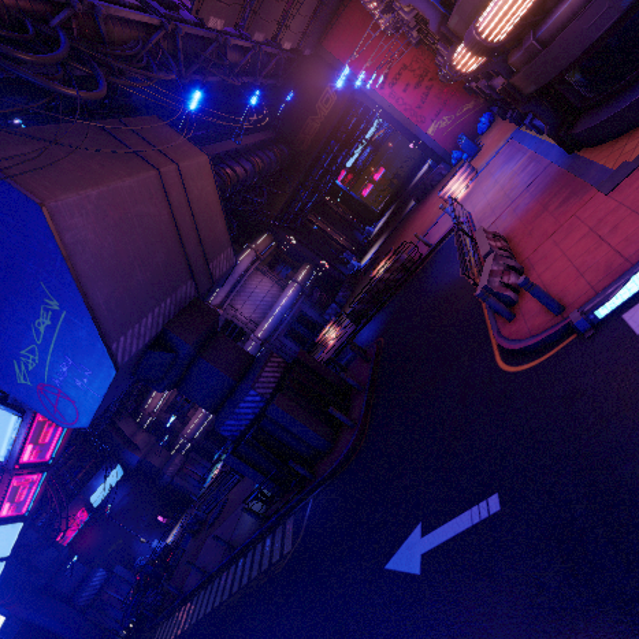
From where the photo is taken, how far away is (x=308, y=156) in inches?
1461

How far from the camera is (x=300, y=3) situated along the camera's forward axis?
933 inches

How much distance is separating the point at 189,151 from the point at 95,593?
31381mm

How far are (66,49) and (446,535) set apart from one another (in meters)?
14.4

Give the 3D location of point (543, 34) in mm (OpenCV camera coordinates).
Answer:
(5369, -6758, 11384)

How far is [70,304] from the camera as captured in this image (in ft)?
39.9

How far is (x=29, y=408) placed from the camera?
14971 millimetres

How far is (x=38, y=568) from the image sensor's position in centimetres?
2896

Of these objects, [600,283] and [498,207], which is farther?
[498,207]

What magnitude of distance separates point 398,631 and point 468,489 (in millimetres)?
2726

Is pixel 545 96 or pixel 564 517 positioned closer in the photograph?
pixel 564 517

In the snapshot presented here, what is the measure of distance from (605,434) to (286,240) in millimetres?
36534

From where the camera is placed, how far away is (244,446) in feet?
54.5

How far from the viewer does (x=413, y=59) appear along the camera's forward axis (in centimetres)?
3145

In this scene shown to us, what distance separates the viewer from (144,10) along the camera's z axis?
16811mm

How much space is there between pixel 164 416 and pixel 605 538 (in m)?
42.5

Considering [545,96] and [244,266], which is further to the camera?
[244,266]

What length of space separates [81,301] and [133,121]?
30.7 feet

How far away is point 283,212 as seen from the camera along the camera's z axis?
43.3 m

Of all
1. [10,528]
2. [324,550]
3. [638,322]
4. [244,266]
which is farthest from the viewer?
[244,266]

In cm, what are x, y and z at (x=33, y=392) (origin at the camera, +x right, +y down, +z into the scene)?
(-952, 246, 1411)

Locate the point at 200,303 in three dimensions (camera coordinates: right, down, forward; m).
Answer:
(-4.85, -0.59, 17.72)

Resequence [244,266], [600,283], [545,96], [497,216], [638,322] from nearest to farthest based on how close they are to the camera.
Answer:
[638,322], [600,283], [545,96], [497,216], [244,266]
